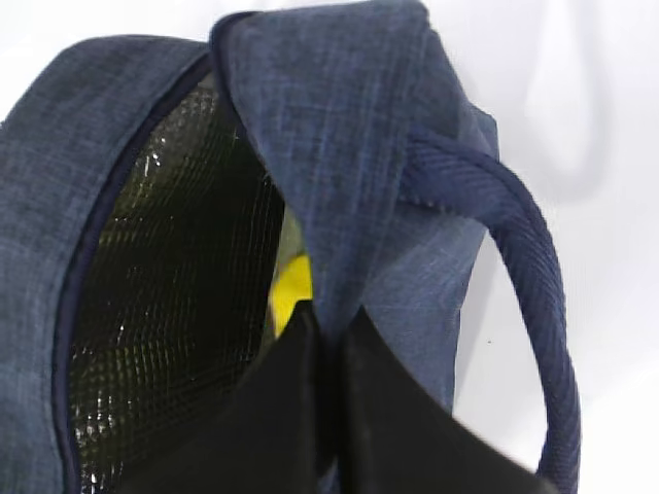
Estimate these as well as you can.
**In this picture, how far from the camera is point (543, 101)?
[A] 119.8 cm
[B] 28.9 cm
[C] 46.4 cm
[D] 74.6 cm**
B

**Identify the one closer to the camera: point (453, 435) or point (585, 464).
[A] point (585, 464)
[B] point (453, 435)**
B

**Of the two, point (362, 355) and point (634, 258), which one is farther back?
[A] point (362, 355)
[B] point (634, 258)**
B

**More than 10 cm between the camera and point (523, 67)?
[A] No
[B] Yes**
B

**Could you work out the distance between point (634, 258) and point (559, 74)?
[A] 18.9 cm
[B] 10.9 cm**
B

**I need the actual distance from point (543, 101) to point (523, 67), not the on-screen one.
[A] 2.3 cm
[B] 1.1 cm**
A

